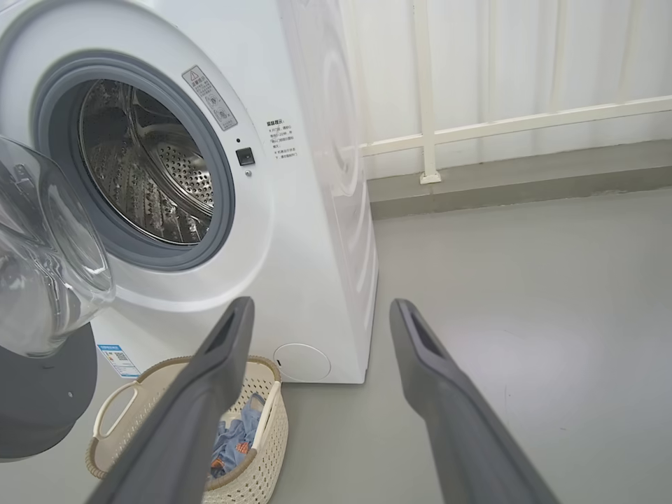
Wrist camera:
When the spot at pixel (258,250) and the basket at (262,435) are compared by camera distance, the farther is the spot at pixel (258,250).
When the spot at pixel (520,133) and the spot at pixel (335,75) are compared by camera distance, the farther is the spot at pixel (520,133).
When the spot at pixel (332,287) and the spot at pixel (365,303) are compared by camera distance, the farther is the spot at pixel (365,303).
